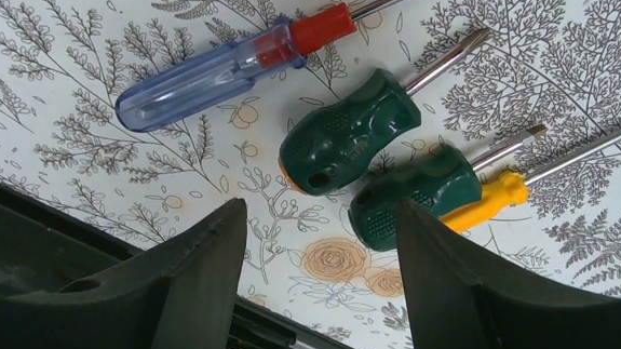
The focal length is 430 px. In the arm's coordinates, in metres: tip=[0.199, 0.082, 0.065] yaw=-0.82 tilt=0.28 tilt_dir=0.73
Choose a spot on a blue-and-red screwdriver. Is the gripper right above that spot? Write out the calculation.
Blue-and-red screwdriver: at (210, 78)
Where the gripper would land: (320, 169)
Gap right in the picture ~ -0.043 m
Gap up in the picture ~ 0.032 m
Picture right, in the arm's axes = (cos(yaw), sin(yaw)) = (cos(-0.82), sin(-0.82)) = (0.682, -0.731)
Picture up, in the arm's axes = (-sin(yaw), cos(yaw)) = (0.731, 0.682)
Move = gap right * picture right + gap up * picture up = -0.043 * (0.682, -0.731) + 0.032 * (0.731, 0.682) = (-0.006, 0.053) m
Goal = tip + move = (0.199, 0.082) + (-0.006, 0.053) = (0.193, 0.135) m
Distance to move = sqrt((-0.006)**2 + 0.053**2) = 0.053 m
Lined up (within 0.02 m)? 0.053 >= 0.02, so no
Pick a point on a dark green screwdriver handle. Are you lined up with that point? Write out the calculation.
Dark green screwdriver handle: at (329, 148)
Where the gripper would land: (320, 169)
Gap right in the picture ~ 0.003 m
Gap up in the picture ~ 0.008 m
Picture right, in the arm's axes = (cos(yaw), sin(yaw)) = (cos(-0.82), sin(-0.82)) = (0.682, -0.731)
Picture up, in the arm's axes = (-sin(yaw), cos(yaw)) = (0.731, 0.682)
Move = gap right * picture right + gap up * picture up = 0.003 * (0.682, -0.731) + 0.008 * (0.731, 0.682) = (0.008, 0.003) m
Goal = tip + move = (0.199, 0.082) + (0.008, 0.003) = (0.207, 0.085) m
Distance to move = sqrt(0.008**2 + 0.003**2) = 0.009 m
Lined up (within 0.02 m)? 0.009 < 0.02, so yes
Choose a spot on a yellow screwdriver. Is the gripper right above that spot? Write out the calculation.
Yellow screwdriver: at (508, 190)
Where the gripper would land: (320, 169)
Gap right in the picture ~ 0.088 m
Gap up in the picture ~ -0.029 m
Picture right, in the arm's axes = (cos(yaw), sin(yaw)) = (cos(-0.82), sin(-0.82)) = (0.682, -0.731)
Picture up, in the arm's axes = (-sin(yaw), cos(yaw)) = (0.731, 0.682)
Move = gap right * picture right + gap up * picture up = 0.088 * (0.682, -0.731) + (-0.029) * (0.731, 0.682) = (0.039, -0.084) m
Goal = tip + move = (0.199, 0.082) + (0.039, -0.084) = (0.238, -0.002) m
Distance to move = sqrt(0.039**2 + (-0.084)**2) = 0.093 m
Lined up (within 0.02 m)? 0.093 >= 0.02, so no
